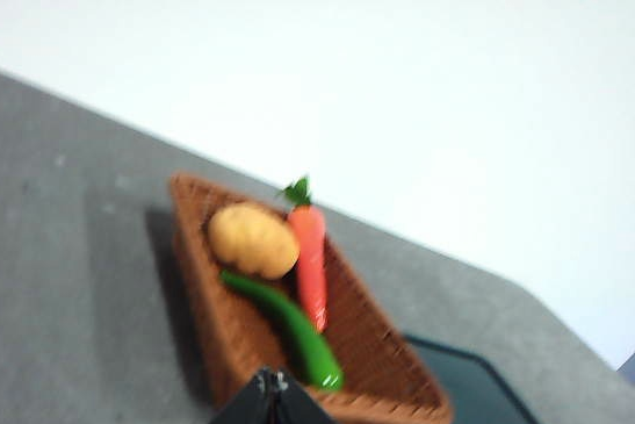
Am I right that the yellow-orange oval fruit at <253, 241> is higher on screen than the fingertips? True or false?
True
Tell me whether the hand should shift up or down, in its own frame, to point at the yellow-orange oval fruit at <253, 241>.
Down
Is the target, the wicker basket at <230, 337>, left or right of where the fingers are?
Left
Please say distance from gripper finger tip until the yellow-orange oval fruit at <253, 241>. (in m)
0.364m
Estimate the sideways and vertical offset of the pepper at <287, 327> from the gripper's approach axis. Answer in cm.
Right: 1.3cm, down: 12.0cm
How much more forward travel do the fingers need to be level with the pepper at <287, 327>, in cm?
28.4cm
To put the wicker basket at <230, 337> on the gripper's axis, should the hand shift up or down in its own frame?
Down
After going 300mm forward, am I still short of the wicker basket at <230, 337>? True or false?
False
